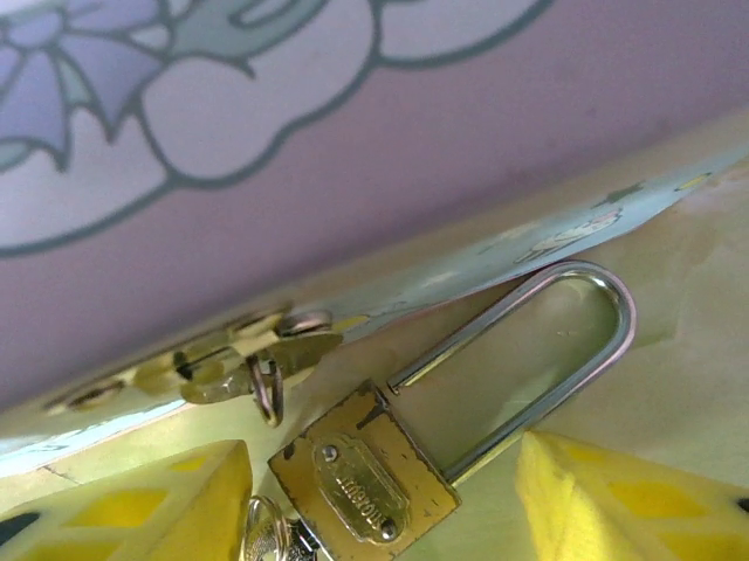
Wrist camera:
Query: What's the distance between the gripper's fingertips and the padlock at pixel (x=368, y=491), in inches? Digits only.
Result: 0.3
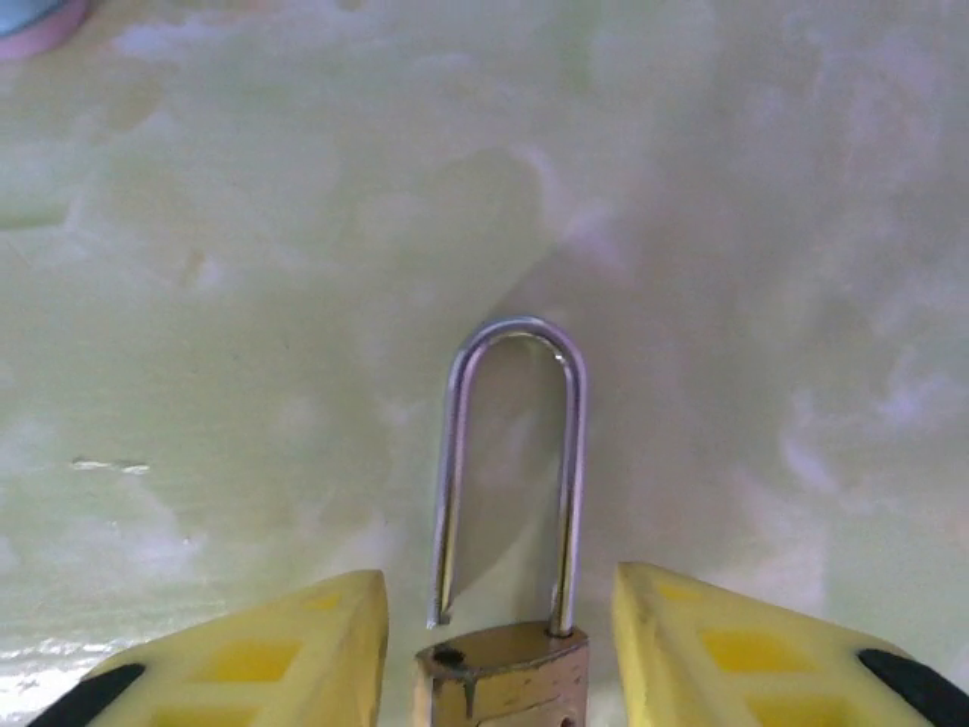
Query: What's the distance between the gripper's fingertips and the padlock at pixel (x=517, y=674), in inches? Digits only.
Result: 0.5
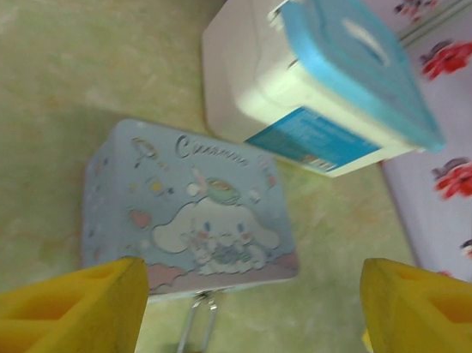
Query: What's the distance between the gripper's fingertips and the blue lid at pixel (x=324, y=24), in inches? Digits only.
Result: 12.2
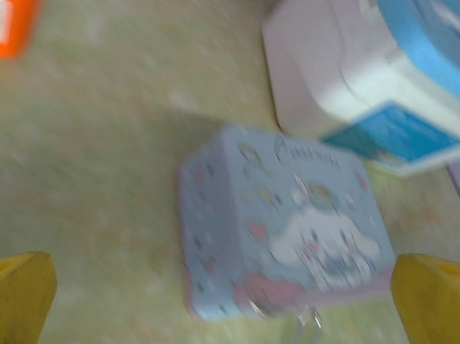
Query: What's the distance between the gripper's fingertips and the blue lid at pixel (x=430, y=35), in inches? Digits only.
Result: 10.7
